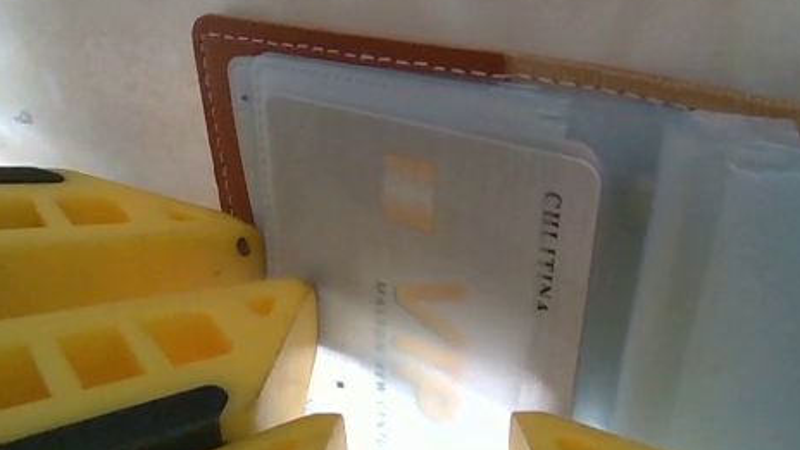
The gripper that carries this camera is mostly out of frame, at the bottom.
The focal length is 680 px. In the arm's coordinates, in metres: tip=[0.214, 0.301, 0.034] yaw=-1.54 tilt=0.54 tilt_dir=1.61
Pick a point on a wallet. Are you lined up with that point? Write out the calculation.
Wallet: at (721, 276)
Spot straight below the gripper: (488, 366)
Error right in the picture ≈ 0.030 m
Error up in the picture ≈ 0.024 m
Picture right, in the arm's axes = (cos(yaw), sin(yaw)) = (cos(-1.54), sin(-1.54)) = (0.031, -1.000)
Picture up, in the arm's axes = (-sin(yaw), cos(yaw)) = (1.000, 0.031)
Move = error right × picture right + error up × picture up = 0.030 × (0.031, -1.000) + 0.024 × (1.000, 0.031) = (0.025, -0.029) m
Goal = tip + move = (0.214, 0.301) + (0.025, -0.029) = (0.239, 0.272) m
Distance to move = √(0.025² + (-0.029)²) = 0.038 m
Lined up (within 0.02 m)? 0.038 ≥ 0.02, so no
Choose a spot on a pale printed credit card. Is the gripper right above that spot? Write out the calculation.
Pale printed credit card: at (442, 242)
Spot straight below the gripper: (488, 366)
Error right in the picture ≈ -0.009 m
Error up in the picture ≈ 0.020 m
Picture right, in the arm's axes = (cos(yaw), sin(yaw)) = (cos(-1.54), sin(-1.54)) = (0.031, -1.000)
Picture up, in the arm's axes = (-sin(yaw), cos(yaw)) = (1.000, 0.031)
Move = error right × picture right + error up × picture up = -0.009 × (0.031, -1.000) + 0.020 × (1.000, 0.031) = (0.020, 0.010) m
Goal = tip + move = (0.214, 0.301) + (0.020, 0.010) = (0.234, 0.311) m
Distance to move = √(0.020² + 0.010²) = 0.022 m
Lined up (within 0.02 m)? 0.022 ≥ 0.02, so no
